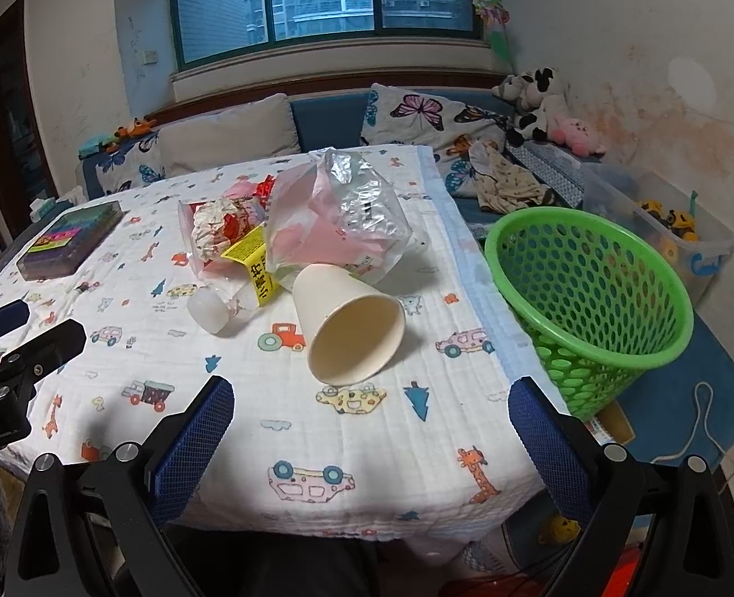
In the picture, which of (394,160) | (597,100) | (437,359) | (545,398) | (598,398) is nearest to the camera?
(545,398)

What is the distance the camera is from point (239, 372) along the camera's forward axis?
258mm

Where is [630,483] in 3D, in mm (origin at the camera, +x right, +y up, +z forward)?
(59, -42, 50)

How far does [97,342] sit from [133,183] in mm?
1321

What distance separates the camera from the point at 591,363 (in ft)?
0.834

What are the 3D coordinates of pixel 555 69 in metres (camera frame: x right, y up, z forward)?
(0.763, 0.916, 0.989)

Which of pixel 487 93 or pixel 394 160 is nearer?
pixel 394 160

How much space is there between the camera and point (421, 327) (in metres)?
0.284

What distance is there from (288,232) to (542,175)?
3.673 feet

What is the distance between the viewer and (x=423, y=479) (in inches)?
7.39

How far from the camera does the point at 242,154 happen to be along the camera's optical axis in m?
1.185

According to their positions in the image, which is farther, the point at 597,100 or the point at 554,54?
the point at 554,54

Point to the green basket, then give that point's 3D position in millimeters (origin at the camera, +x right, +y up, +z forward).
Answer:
(597, 309), at (351, -20, 436)

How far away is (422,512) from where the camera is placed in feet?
0.597

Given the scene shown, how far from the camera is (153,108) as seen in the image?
57.88 inches

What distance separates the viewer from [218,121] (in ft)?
3.737

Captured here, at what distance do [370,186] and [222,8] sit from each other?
7.691 ft

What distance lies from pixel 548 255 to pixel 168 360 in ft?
1.597
